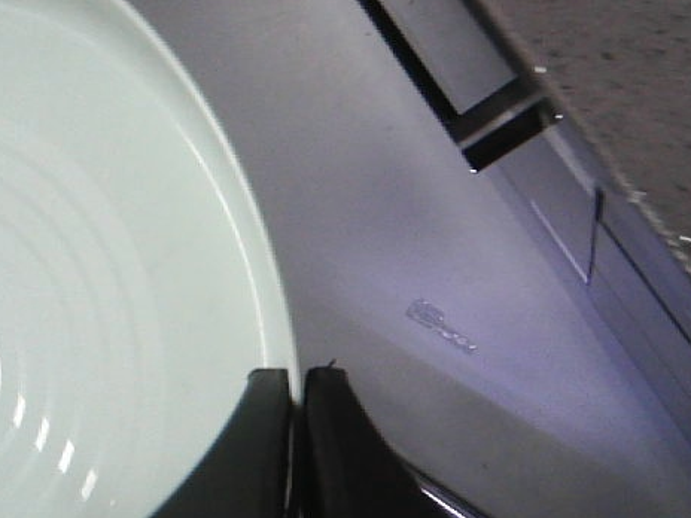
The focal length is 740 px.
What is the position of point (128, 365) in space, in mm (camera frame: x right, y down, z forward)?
(-41, 20, 139)

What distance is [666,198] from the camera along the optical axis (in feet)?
0.806

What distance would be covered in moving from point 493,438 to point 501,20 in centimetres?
93.5

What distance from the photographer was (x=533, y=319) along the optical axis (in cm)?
111.3

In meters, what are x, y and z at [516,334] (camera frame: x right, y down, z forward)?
(0.253, 0.112, 1.124)

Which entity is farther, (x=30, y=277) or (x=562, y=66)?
(x=562, y=66)

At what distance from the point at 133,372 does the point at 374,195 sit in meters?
1.064

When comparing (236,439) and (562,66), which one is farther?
(562,66)

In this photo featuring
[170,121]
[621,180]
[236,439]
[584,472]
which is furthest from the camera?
[584,472]

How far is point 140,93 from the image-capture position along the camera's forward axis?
0.458 feet

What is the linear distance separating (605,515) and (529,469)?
8.06 inches

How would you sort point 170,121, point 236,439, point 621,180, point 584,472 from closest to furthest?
point 236,439 → point 170,121 → point 621,180 → point 584,472

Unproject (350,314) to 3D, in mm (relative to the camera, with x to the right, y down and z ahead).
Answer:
(8, 87, 1156)

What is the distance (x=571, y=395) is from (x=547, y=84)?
2.978 feet

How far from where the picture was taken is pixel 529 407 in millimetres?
1109

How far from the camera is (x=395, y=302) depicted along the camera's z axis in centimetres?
115.6

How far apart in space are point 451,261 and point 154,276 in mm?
1031

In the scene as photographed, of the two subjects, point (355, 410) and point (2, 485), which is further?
point (2, 485)

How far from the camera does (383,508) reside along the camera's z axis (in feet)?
0.257

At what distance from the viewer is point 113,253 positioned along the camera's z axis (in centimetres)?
14.2

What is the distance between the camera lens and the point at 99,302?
0.142 meters

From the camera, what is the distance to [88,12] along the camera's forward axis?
0.451 ft
